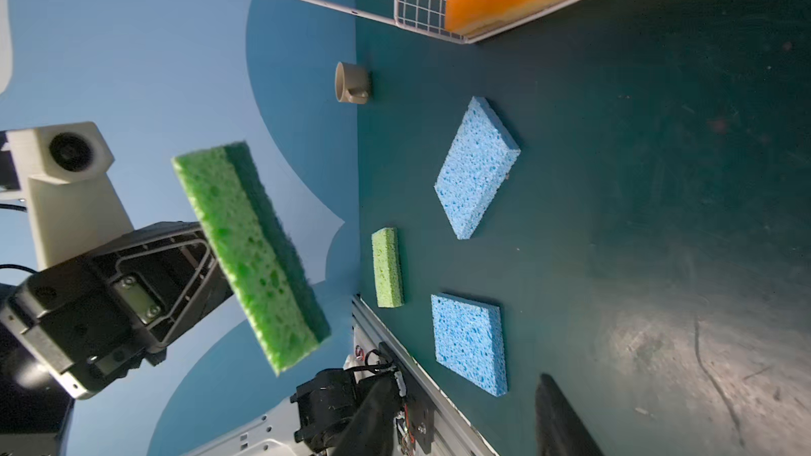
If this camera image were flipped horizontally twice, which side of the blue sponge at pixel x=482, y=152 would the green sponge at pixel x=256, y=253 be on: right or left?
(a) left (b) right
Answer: a
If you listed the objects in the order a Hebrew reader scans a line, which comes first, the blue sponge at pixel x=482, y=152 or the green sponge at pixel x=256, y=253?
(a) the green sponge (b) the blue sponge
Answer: b
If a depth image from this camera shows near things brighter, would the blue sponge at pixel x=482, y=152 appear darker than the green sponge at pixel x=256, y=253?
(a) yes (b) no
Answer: a
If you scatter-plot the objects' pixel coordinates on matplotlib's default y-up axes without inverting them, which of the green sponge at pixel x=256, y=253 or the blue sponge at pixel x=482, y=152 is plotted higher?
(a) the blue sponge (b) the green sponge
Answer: b
